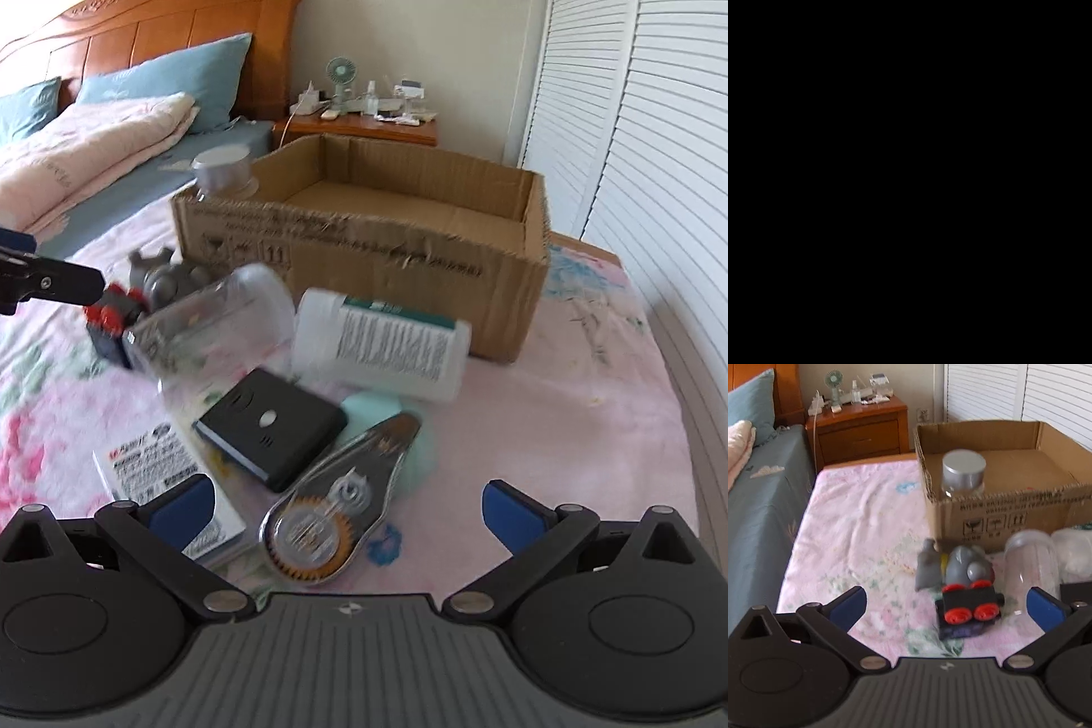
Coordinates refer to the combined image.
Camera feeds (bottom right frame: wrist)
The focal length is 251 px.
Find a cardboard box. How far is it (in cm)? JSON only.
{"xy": [1033, 512], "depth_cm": 24.9}
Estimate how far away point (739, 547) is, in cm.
38.9
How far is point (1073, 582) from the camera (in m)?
0.24
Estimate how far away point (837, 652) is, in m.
0.06
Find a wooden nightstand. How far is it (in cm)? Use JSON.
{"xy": [859, 435], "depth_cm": 103.3}
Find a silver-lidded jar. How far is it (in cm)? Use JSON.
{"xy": [963, 474], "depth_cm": 21.1}
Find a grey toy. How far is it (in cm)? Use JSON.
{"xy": [963, 566], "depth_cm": 21.2}
